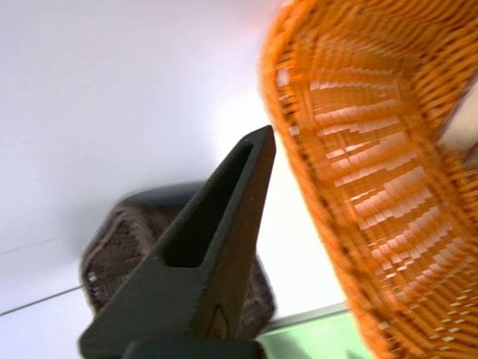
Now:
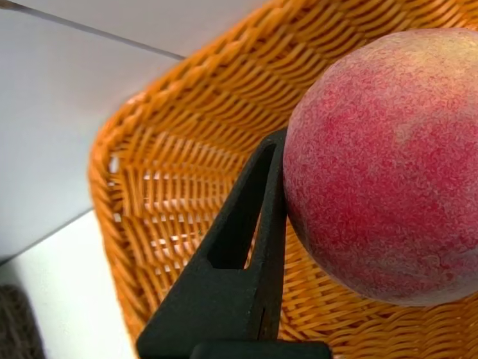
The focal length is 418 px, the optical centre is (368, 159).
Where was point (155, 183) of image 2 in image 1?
[323, 93]
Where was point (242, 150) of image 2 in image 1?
[407, 46]
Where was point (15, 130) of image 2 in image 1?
[192, 53]
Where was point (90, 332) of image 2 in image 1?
[288, 242]
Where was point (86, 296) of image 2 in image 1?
[279, 211]
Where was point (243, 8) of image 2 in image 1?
out of view
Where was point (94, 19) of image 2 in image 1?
out of view
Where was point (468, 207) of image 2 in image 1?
out of view
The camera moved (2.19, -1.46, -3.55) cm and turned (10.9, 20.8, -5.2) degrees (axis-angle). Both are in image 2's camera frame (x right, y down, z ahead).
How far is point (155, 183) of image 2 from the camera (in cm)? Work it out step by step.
Match in image 1: (323, 93)
Lens distortion: small
Corrected for the turn = (323, 93) rotated by (-10.9, -20.8, 5.2) degrees = (161, 159)
Parallax in y = 159 - 183 = -24 px
Pixels from centre = 159 - 159 = 0 px
Depth = (focal length * move down - pixels from centre * move ahead) / parallax = (418 * (-1.46) - 0 * (-3.55)) / (-24) = (-610.28 - 0) / (-24) = -610.28 / (-24) = 25.4 cm
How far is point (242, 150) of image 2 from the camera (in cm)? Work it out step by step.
Match in image 1: (407, 46)
Lens distortion: small
Corrected for the turn = (407, 46) rotated by (-10.9, -20.8, 5.2) degrees = (260, 124)
Parallax in y = 124 - 150 = -26 px
Pixels from centre = 124 - 159 = -35 px
Depth = (focal length * move down - pixels from centre * move ahead) / parallax = (418 * (-1.46) - (-35) * (-3.55)) / (-26) = (-610.28 - 124.25) / (-26) = -734.53 / (-26) = 28.3 cm
